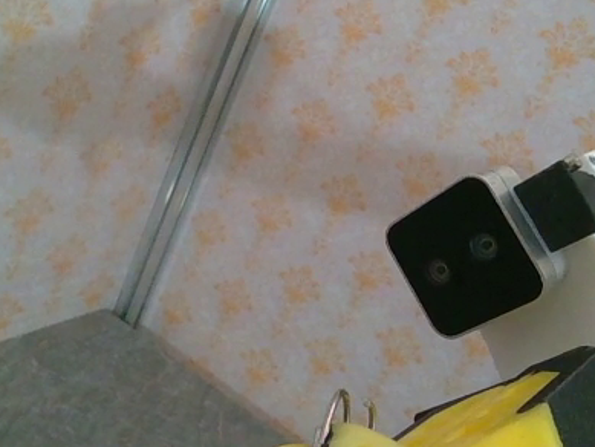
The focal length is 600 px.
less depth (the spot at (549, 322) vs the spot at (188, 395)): The spot at (549, 322).
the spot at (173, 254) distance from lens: 818 mm.
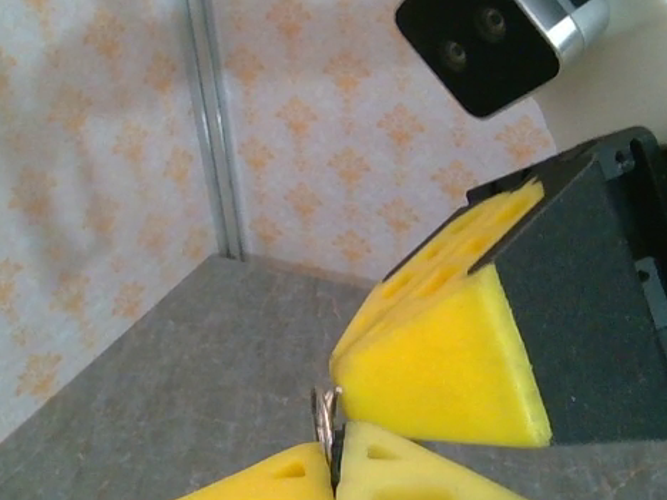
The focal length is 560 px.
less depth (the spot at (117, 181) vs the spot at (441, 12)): The spot at (441, 12).
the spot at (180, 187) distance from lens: 776 mm.
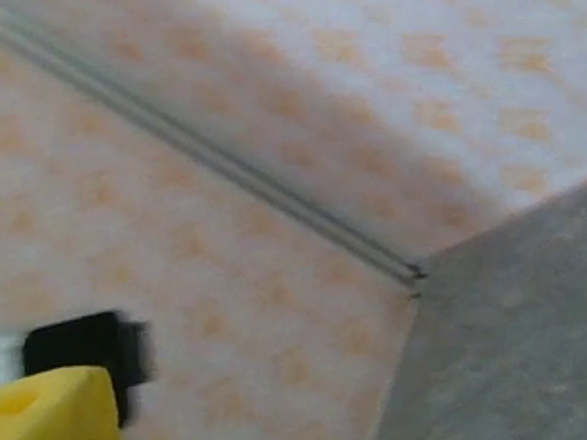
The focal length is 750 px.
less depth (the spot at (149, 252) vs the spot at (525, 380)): The spot at (525, 380).
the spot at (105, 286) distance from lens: 878 mm.
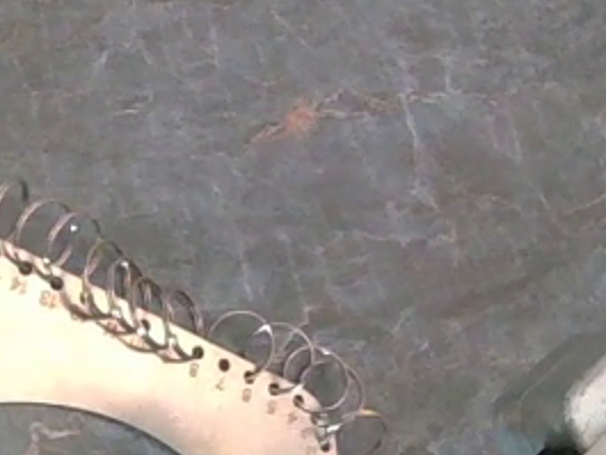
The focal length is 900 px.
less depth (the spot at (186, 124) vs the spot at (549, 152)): The spot at (186, 124).
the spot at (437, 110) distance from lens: 390 mm.
